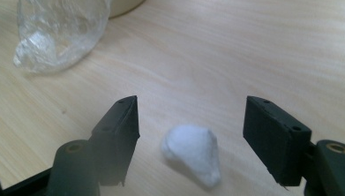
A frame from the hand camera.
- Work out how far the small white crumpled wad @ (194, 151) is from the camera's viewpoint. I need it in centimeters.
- 12.6cm, roughly.
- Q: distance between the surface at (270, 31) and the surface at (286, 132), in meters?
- Around 0.163m, point to point.
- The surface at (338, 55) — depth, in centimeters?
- The depth is 16.9cm.
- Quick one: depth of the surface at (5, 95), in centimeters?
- 21.4cm.
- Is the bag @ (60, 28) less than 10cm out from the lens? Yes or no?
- No
